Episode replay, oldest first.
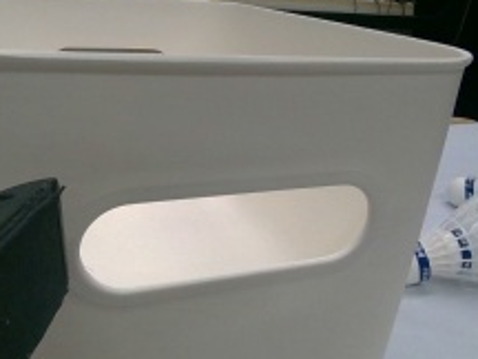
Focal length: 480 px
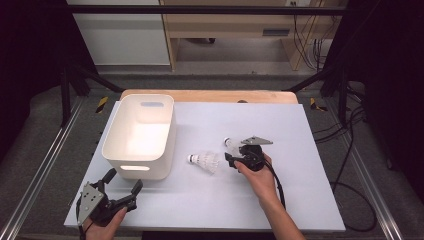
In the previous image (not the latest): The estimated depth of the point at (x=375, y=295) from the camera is 17.2 centimeters.
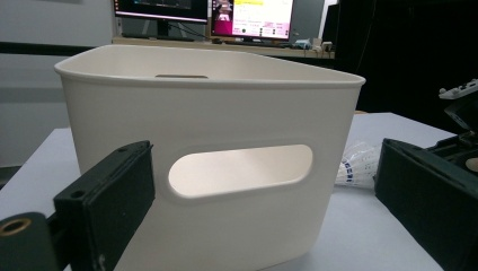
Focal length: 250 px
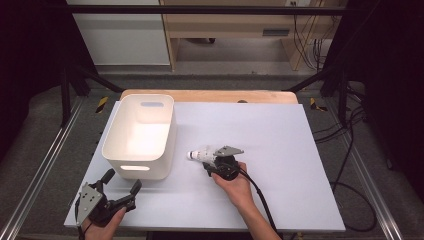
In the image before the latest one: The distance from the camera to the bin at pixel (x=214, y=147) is 12.4 centimeters.
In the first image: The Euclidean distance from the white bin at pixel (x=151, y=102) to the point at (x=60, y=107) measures 2.0 centimeters.
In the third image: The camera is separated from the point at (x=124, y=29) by 193.3 centimeters.
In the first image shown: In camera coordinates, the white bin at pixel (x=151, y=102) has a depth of 11.0 centimeters.
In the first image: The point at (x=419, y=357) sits 23.8 centimeters from the camera.
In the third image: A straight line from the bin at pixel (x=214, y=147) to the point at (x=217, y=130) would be 0.9 centimeters long.
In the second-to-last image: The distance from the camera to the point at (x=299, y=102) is 13.0 centimeters.
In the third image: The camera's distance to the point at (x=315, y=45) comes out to 191.4 centimeters.
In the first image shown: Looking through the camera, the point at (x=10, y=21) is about 30.8 centimeters away.
